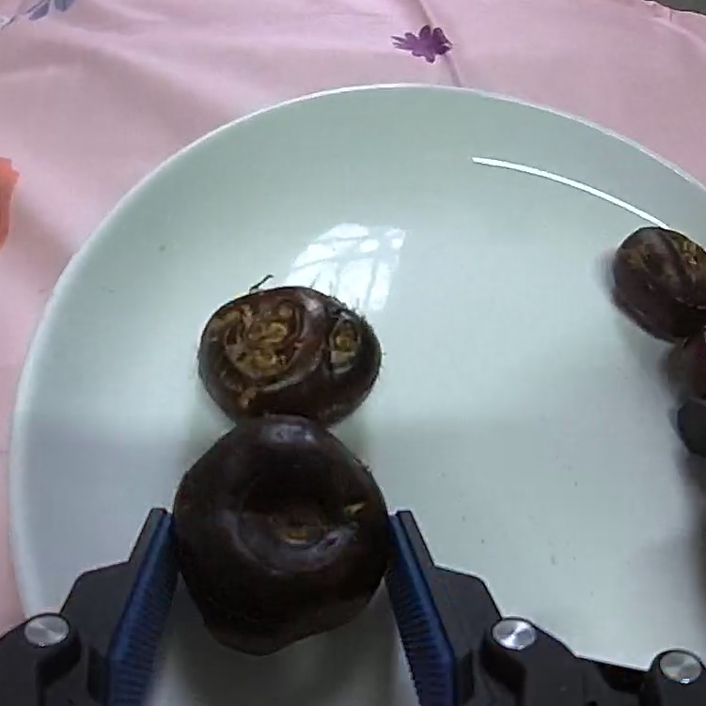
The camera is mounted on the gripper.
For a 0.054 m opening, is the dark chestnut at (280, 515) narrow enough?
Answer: Yes.
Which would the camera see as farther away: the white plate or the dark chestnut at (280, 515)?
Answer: white plate
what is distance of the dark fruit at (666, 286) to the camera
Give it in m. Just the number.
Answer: 0.153
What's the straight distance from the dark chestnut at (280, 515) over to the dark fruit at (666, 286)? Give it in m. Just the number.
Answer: 0.143
